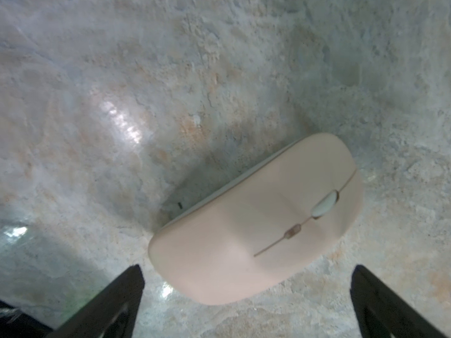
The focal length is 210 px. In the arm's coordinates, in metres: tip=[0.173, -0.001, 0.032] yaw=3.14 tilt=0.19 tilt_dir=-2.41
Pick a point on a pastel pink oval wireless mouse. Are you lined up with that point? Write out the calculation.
Pastel pink oval wireless mouse: pixel (258, 222)
Where the gripper would land: (244, 263)
Gap right in the picture ≈ 0.007 m
Gap up in the picture ≈ 0.020 m
Picture right, in the arm's axes = (cos(yaw), sin(yaw)) = (cos(3.14), sin(3.14)) = (-1.000, 0.002)
Picture up, in the arm's axes = (-sin(yaw), cos(yaw)) = (-0.002, -1.000)
Move = gap right × picture right + gap up × picture up = 0.007 × (-1.000, 0.002) + 0.020 × (-0.002, -1.000) = (-0.007, -0.020) m
New position = tip + move = (0.173, -0.001) + (-0.007, -0.020) = (0.166, -0.021) m
Distance to move = √((-0.007)² + (-0.020)²) = 0.021 m
Lined up (within 0.02 m)? 0.021 ≥ 0.02, so no
